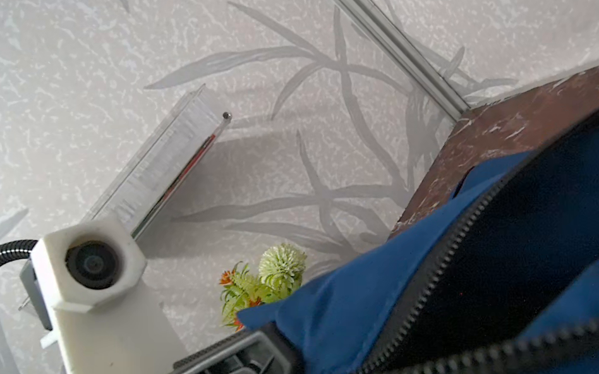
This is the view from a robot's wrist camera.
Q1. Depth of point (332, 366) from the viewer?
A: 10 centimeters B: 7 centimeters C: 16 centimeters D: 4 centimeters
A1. A

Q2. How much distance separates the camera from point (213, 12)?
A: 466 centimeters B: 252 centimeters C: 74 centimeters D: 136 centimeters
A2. C

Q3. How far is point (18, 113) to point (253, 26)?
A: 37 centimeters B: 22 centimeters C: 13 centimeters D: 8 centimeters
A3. A

